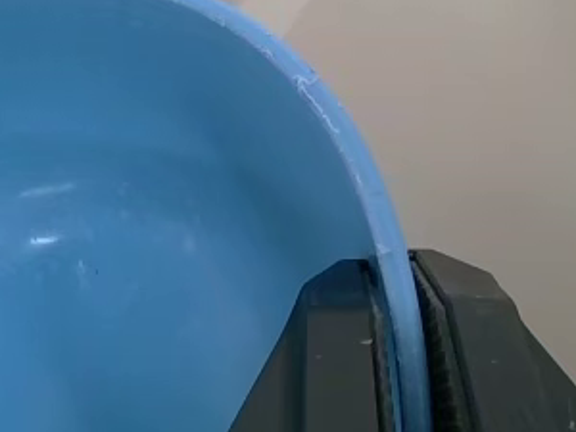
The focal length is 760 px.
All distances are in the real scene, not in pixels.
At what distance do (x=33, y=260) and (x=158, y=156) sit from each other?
3.3cm

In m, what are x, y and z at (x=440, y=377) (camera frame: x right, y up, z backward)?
(0.014, -0.015, -0.070)

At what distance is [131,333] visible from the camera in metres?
0.134

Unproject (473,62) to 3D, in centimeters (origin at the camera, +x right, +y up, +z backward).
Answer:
(4.0, 3.3, -16.1)

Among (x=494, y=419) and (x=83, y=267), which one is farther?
(x=83, y=267)

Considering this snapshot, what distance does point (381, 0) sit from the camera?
0.183 meters

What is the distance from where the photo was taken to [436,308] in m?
0.075

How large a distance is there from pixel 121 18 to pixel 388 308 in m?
0.061

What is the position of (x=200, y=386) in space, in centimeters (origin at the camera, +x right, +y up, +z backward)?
(-1.4, -2.8, -12.6)

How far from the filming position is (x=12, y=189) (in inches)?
5.64

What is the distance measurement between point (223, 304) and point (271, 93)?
4.4cm

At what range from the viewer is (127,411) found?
0.130m

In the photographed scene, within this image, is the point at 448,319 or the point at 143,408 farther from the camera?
the point at 143,408

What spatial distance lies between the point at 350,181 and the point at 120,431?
0.230 feet

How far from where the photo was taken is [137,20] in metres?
0.108

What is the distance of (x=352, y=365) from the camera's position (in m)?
0.069

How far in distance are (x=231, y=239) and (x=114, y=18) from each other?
39 mm

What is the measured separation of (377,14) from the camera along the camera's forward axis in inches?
7.13

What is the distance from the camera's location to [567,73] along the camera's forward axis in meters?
0.150
